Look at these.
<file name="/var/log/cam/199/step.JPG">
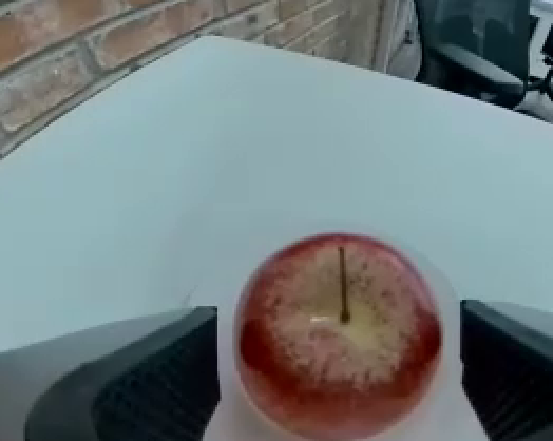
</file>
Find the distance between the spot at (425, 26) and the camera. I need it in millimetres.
693 millimeters
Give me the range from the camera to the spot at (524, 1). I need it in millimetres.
653 millimeters
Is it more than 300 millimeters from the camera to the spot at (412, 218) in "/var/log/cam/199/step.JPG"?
Nope
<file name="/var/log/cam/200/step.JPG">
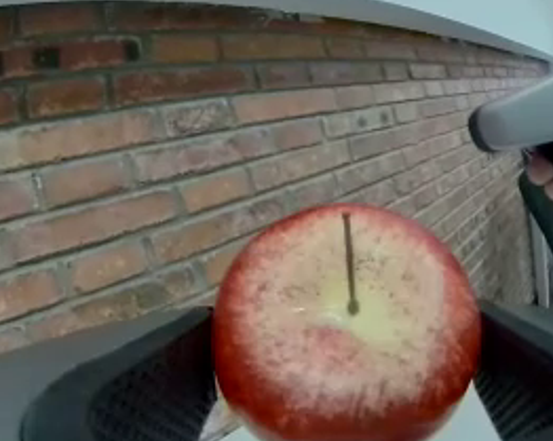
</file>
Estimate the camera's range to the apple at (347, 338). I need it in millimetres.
68 millimeters
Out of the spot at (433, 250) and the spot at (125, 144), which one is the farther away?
The spot at (125, 144)
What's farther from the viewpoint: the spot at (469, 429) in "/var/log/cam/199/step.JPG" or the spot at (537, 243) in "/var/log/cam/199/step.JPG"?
The spot at (537, 243) in "/var/log/cam/199/step.JPG"
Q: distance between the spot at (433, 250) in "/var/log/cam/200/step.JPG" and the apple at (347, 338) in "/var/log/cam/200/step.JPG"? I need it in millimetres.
32 millimeters
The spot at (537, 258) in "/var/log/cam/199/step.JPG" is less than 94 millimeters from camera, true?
Nope
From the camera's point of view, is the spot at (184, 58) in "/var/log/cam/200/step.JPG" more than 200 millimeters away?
Yep
